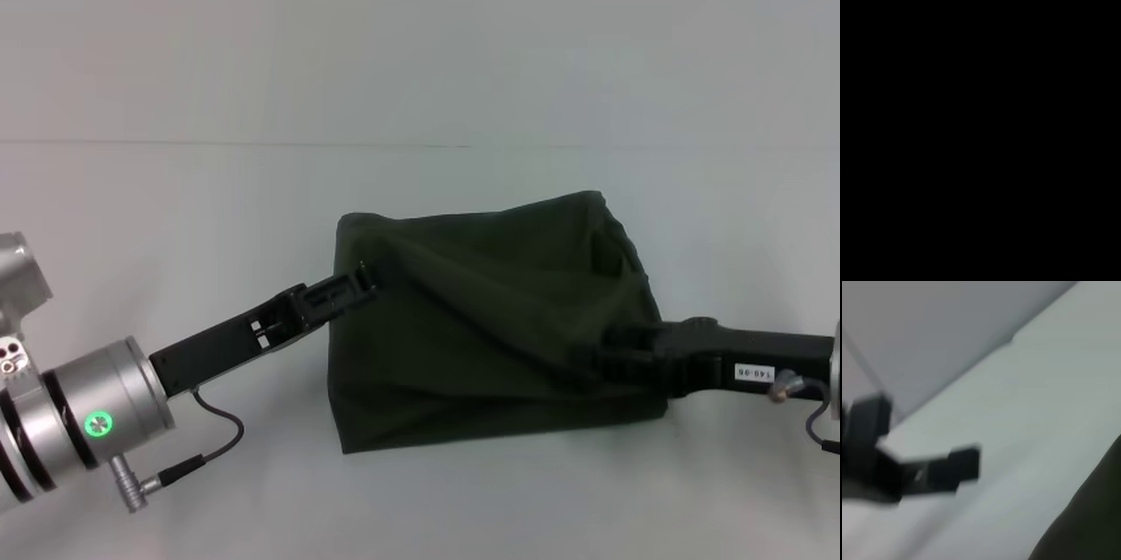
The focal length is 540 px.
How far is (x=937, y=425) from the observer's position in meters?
0.760

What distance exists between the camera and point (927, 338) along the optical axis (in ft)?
2.815

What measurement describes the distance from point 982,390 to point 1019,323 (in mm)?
204

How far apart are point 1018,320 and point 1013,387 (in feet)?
0.786

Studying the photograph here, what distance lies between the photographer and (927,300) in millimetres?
848

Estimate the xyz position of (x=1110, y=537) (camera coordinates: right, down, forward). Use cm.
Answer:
(9.3, 8.4, 38.4)

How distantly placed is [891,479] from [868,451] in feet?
0.134

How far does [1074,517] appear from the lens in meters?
0.416

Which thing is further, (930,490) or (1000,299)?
(1000,299)

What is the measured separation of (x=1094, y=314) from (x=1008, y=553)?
45.7 cm

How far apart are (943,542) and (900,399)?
385mm

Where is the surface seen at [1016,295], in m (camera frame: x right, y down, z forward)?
(0.059, -0.212, 0.917)

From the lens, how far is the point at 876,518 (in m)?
0.626

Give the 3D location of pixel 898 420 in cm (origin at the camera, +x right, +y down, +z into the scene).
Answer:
(-12.8, 0.0, 85.0)

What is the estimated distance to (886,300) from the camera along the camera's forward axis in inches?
32.28

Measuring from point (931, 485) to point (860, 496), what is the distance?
0.174 feet

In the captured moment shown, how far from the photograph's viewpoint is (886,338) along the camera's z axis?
0.828m

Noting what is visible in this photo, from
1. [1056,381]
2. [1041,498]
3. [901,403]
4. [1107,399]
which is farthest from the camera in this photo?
[901,403]

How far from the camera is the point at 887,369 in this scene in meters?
0.836

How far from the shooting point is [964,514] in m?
0.527

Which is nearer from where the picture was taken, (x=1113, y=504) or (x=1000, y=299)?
(x=1113, y=504)

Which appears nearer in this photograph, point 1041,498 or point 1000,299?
point 1041,498

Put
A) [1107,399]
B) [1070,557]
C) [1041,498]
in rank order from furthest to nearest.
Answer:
[1107,399] > [1041,498] > [1070,557]
